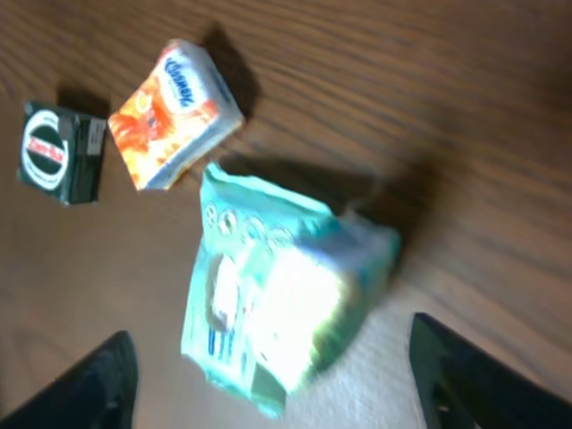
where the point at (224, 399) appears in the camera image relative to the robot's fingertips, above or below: Below
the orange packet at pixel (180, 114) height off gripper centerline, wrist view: Up by 3.4 cm
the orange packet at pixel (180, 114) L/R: Left
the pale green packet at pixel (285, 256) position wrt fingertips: Right by 0.9 cm; up by 0.2 cm; forward by 4.4 cm
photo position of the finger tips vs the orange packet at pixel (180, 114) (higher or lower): Lower
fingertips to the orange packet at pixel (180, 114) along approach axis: 12.9 cm
